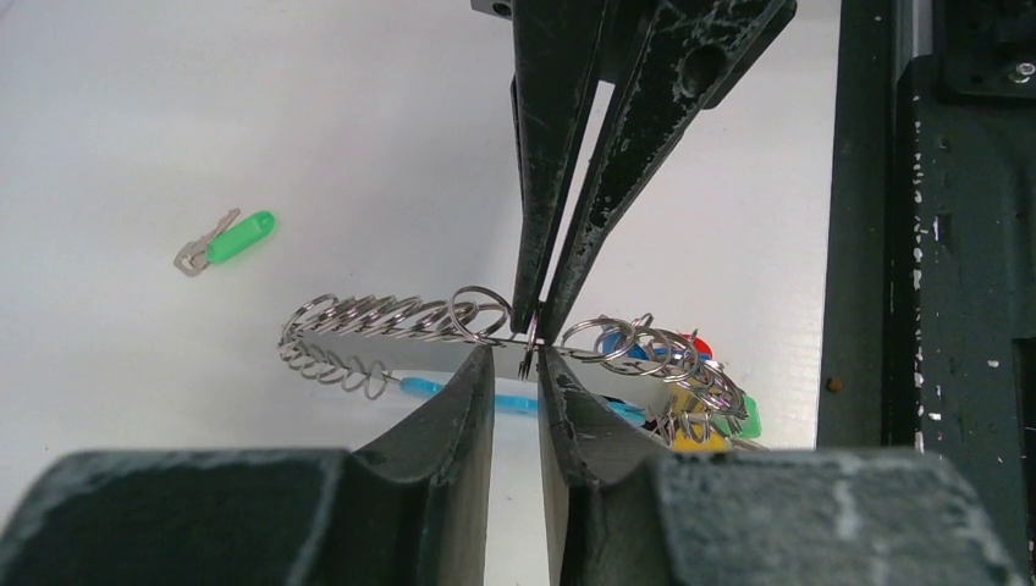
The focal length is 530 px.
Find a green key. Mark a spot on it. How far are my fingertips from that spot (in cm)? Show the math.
Where the fingertips would meet: at (514, 358), depth ~ 14.9 cm
Green key: at (253, 228), depth ~ 33.8 cm
Forward = object depth - fingertip depth = 33.8 - 14.9 = 18.9 cm
Right of the fingertips ~ -17.1 cm
Down from the fingertips ~ -6.1 cm
Distance = sqrt(forward**2 + right**2 + down**2) = sqrt(18.9**2 + (-17.1)**2 + (-6.1)**2) = 26.2 cm
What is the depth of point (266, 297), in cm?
32.1
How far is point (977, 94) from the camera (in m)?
0.284
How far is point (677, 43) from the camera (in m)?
0.094
